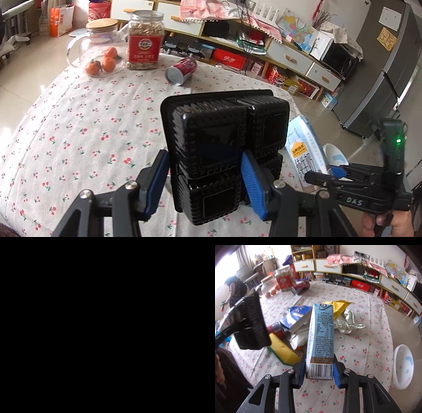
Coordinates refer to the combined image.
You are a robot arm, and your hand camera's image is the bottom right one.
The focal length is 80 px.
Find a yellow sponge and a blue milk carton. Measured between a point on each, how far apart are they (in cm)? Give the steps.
Yellow sponge: pixel (282, 351), depth ≈ 14.8 cm
Blue milk carton: pixel (320, 340), depth ≈ 10.1 cm
Offset across the image ≈ 8.0 cm
Depth offset = 14.8 - 10.1 = 4.7 cm
Straight-line distance = √(offset across the image² + depth offset²) = √(8.0² + 4.7²) = 9.3 cm
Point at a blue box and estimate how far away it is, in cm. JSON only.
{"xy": [295, 320], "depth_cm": 19.5}
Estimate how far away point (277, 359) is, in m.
0.200
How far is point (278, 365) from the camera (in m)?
0.190
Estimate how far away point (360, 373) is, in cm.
16.4
